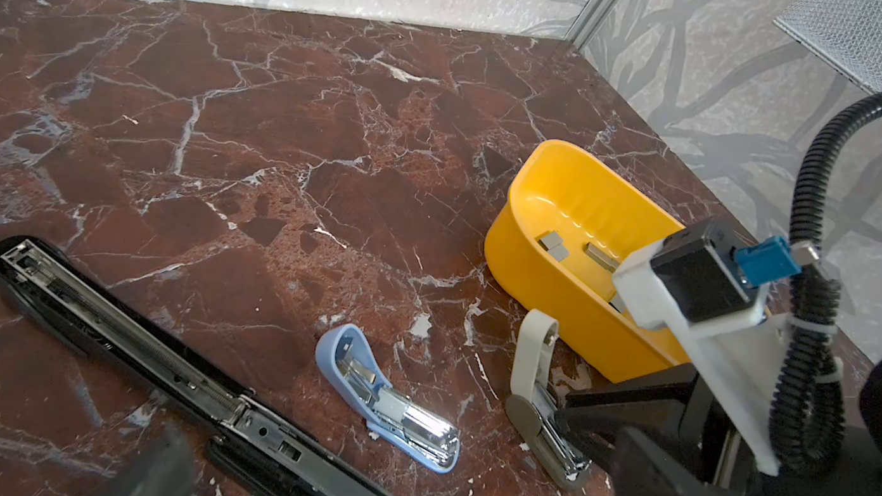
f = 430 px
(1) If the small blue stapler near (383, 415) and the long black stapler near (163, 351) traded places, would the long black stapler near (163, 351) end up to the right or left of the small blue stapler near (383, 415)?
Solution: Right
(2) Turned a quarter turn counterclockwise, would the long black stapler near (163, 351) sit above the small blue stapler near (383, 415) in the picture?
Solution: No
